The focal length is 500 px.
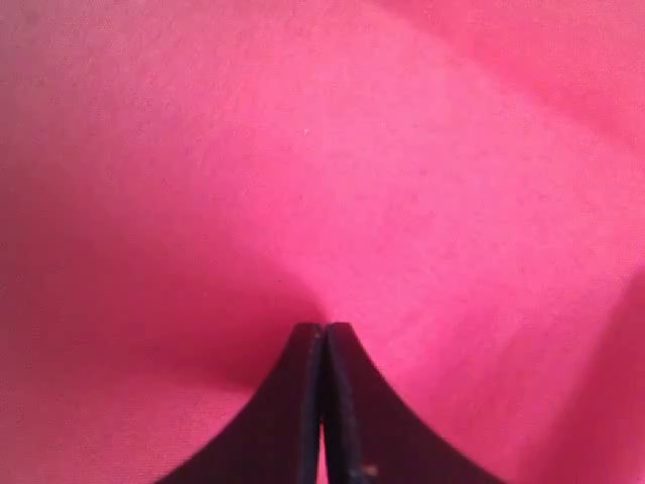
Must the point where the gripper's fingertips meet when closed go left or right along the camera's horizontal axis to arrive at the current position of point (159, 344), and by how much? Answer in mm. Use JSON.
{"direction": "left", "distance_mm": 38}

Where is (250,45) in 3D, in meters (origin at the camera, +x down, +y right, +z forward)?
(-0.044, -0.018, 0.125)

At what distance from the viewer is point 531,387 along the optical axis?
0.117 meters

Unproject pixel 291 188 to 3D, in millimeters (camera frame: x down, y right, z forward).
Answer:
(-8, -7, 123)

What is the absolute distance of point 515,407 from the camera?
11.7cm

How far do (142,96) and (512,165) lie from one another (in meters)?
0.093

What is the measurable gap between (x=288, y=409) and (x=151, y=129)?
0.078 meters

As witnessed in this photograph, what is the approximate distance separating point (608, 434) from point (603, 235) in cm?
4.6

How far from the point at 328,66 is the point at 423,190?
0.129 feet

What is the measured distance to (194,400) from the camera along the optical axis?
117mm

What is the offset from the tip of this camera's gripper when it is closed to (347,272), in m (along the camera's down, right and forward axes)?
(-0.020, 0.007, 0.000)

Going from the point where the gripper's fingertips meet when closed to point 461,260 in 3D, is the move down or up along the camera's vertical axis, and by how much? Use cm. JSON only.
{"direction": "up", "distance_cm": 2.3}

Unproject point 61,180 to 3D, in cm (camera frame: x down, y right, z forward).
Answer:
(-1.0, -6.3, 12.2)

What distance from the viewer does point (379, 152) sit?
124 mm

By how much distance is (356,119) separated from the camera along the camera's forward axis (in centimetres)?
12.5

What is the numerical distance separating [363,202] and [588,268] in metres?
0.057

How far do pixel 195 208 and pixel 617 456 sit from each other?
0.112m

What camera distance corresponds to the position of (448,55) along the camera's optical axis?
12.7cm

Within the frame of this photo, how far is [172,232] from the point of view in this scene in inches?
4.77

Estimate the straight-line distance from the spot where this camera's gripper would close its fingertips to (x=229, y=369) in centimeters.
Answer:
2.1

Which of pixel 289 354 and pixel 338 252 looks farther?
pixel 338 252

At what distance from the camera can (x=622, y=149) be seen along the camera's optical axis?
0.125 metres

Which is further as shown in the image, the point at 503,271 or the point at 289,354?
the point at 503,271

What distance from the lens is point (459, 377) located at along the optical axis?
118mm
